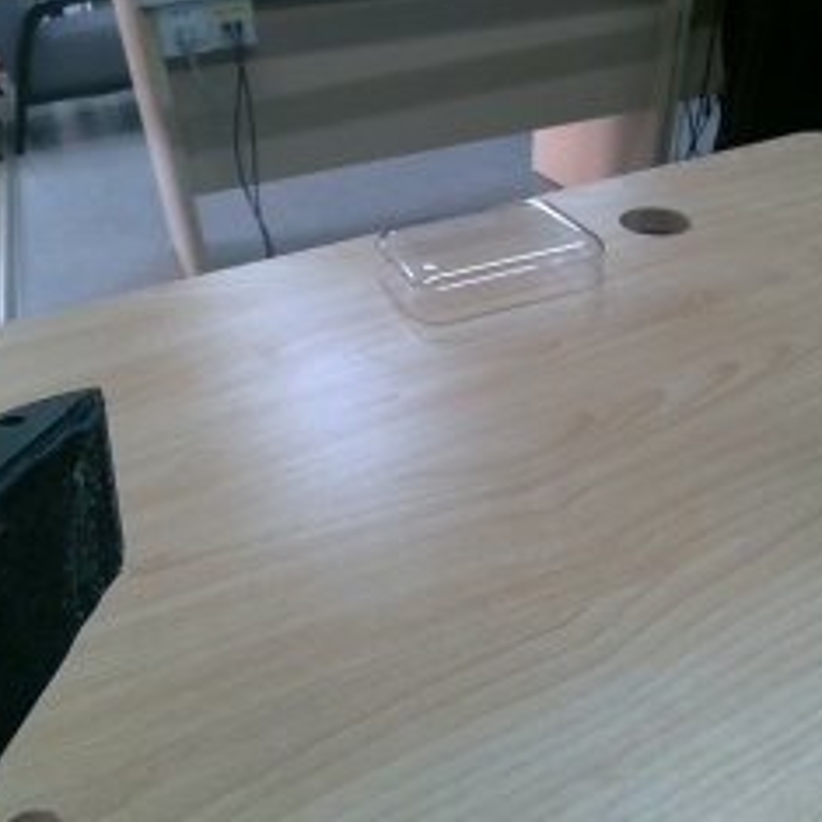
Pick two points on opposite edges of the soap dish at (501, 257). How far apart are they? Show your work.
True size: about 13.4 cm
Edges: (385, 284), (593, 237)
Size in the image = sqrt((593 - 385)^2 + (284 - 237)^2) = 213 px
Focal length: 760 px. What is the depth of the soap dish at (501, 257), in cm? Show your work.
Distance from the camera = focal length * true size / size in the image = 760 * 13.4 / 213 = 47.8 cm
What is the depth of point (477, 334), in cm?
42.9
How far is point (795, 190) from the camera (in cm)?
55.4
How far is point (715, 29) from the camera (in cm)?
167.2
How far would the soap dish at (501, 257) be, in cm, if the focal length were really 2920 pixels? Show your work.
Distance from the camera = focal length * true size / size in the image = 2920 * 13.4 / 213 = 183.7 cm
